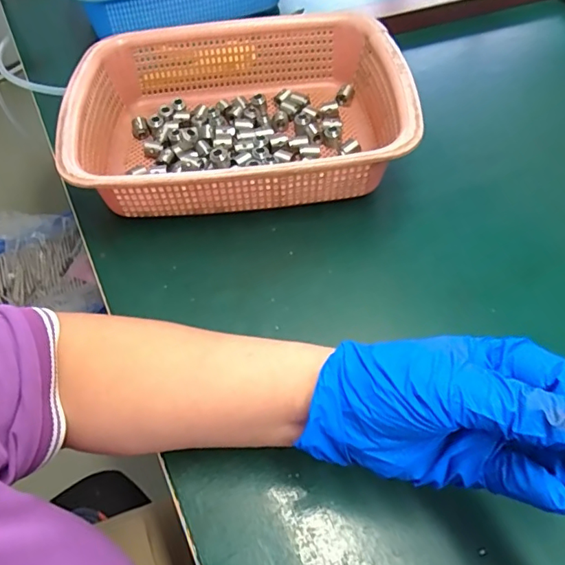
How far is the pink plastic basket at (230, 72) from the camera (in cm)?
46.7
